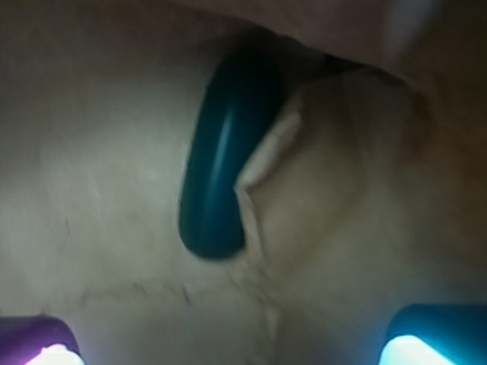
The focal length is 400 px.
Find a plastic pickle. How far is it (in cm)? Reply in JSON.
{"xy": [222, 166], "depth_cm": 13.0}
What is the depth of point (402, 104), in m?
0.133
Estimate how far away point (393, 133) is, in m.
0.137
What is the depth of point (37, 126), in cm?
14.1
